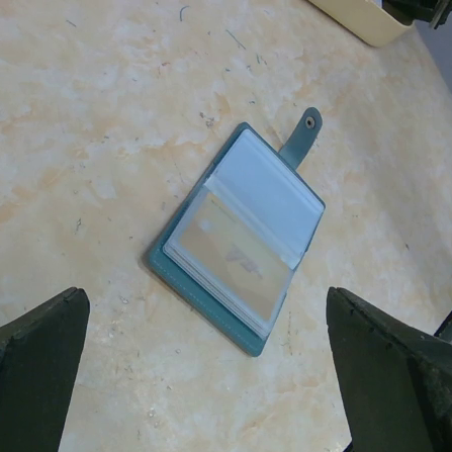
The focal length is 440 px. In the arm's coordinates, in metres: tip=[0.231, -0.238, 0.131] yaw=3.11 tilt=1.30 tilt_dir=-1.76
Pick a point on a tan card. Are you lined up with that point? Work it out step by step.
Tan card: pixel (220, 242)
Going straight down, the gripper lands at: (96, 347)
Gap right in the image ≈ 0.075 m
Gap up in the image ≈ 0.075 m
Image right, in the arm's axes = (cos(yaw), sin(yaw)) = (cos(3.11), sin(3.11)) = (-1.000, 0.032)
Image up, in the arm's axes = (-sin(yaw), cos(yaw)) = (-0.032, -1.000)
Move = gap right * image right + gap up * image up = 0.075 * (-1.000, 0.032) + 0.075 * (-0.032, -1.000) = (-0.077, -0.073) m
Goal = tip + move = (0.231, -0.238) + (-0.077, -0.073) = (0.154, -0.311) m
Distance to move = sqrt((-0.077)^2 + (-0.073)^2) = 0.106 m
Lined up (within 0.02 m)? 0.106 >= 0.02, so no
